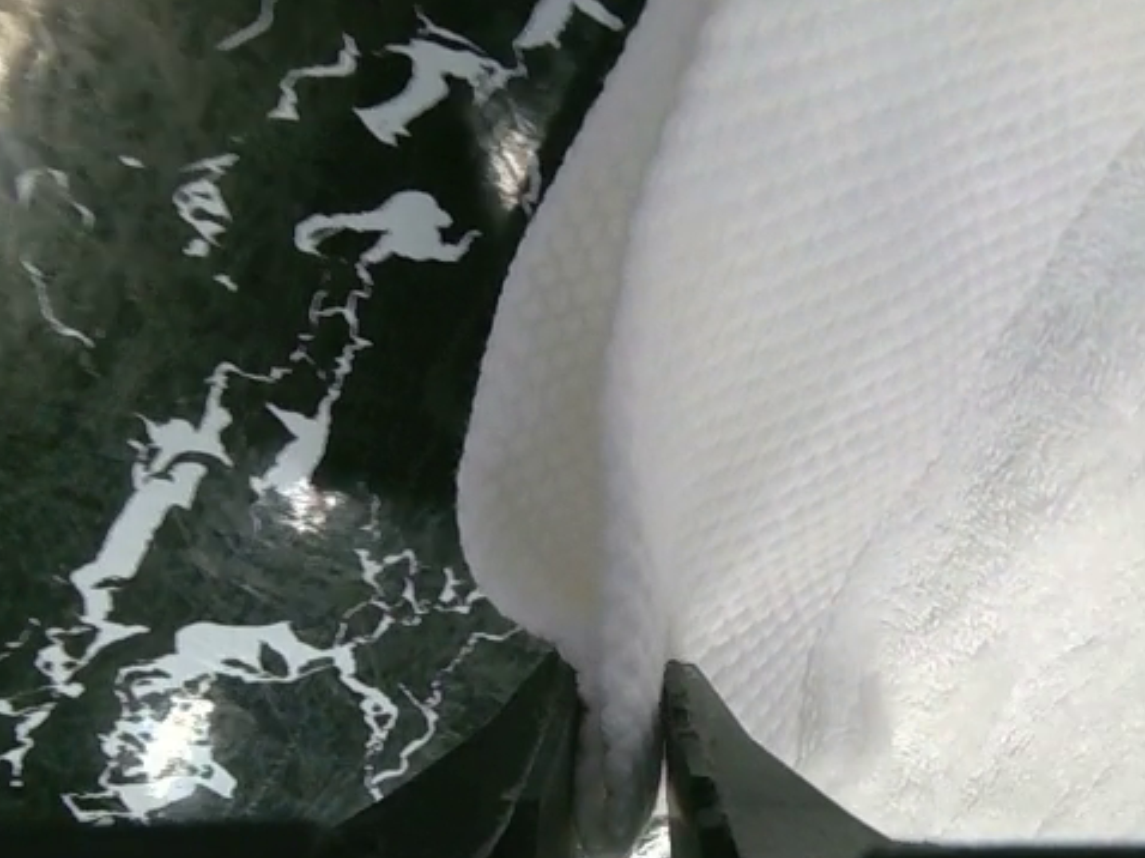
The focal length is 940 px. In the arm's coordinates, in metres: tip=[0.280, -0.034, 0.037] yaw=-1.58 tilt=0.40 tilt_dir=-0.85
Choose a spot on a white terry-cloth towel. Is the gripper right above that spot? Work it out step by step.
White terry-cloth towel: at (937, 387)
Where the gripper would land: (579, 581)
Offset right in the image ≈ 0.066 m
Offset up in the image ≈ 0.033 m
Image right, in the arm's axes = (cos(yaw), sin(yaw)) = (cos(-1.58), sin(-1.58)) = (-0.009, -1.000)
Image up, in the arm's axes = (-sin(yaw), cos(yaw)) = (1.000, -0.009)
Move = offset right * image right + offset up * image up = 0.066 * (-0.009, -1.000) + 0.033 * (1.000, -0.009) = (0.032, -0.066) m
New position = tip + move = (0.280, -0.034) + (0.032, -0.066) = (0.312, -0.100) m
Length of the move = sqrt(0.032^2 + (-0.066)^2) = 0.073 m
Lined up (within 0.02 m)? 0.073 >= 0.02, so no
